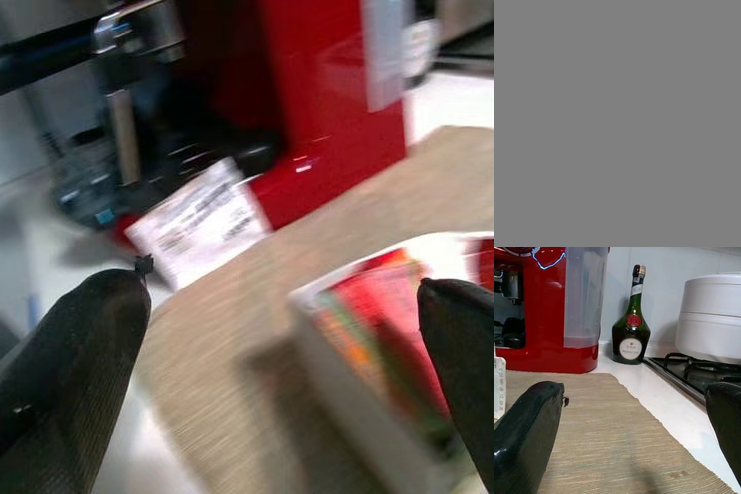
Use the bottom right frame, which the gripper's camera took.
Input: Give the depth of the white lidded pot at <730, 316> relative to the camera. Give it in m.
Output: Approximately 0.417 m.
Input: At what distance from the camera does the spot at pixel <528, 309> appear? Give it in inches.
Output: Approximately 14.1 in.
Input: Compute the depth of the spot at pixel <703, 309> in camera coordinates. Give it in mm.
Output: Approximately 441 mm.
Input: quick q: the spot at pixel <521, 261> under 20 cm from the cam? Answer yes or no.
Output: No.
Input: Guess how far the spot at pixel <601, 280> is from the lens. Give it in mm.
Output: Approximately 399 mm.
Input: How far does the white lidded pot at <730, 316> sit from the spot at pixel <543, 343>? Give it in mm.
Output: Approximately 370 mm.
